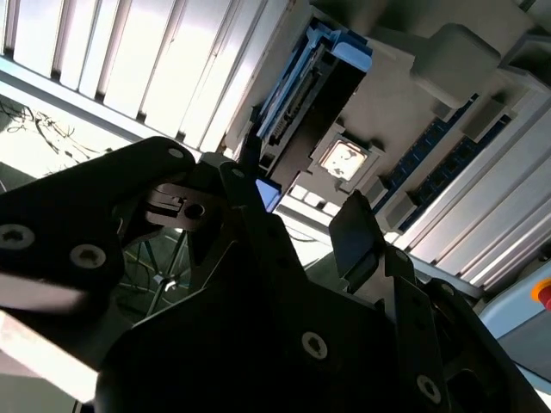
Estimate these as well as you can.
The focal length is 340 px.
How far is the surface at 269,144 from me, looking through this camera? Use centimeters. Approximately 16.6 centimeters.
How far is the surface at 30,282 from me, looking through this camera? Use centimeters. Approximately 5.8 centimeters.
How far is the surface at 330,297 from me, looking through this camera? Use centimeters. Approximately 8.6 centimeters.
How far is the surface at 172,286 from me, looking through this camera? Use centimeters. Approximately 110.7 centimeters.
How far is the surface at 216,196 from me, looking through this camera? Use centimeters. Approximately 10.4 centimeters.
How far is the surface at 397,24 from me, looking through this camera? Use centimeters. Approximately 26.8 centimeters.
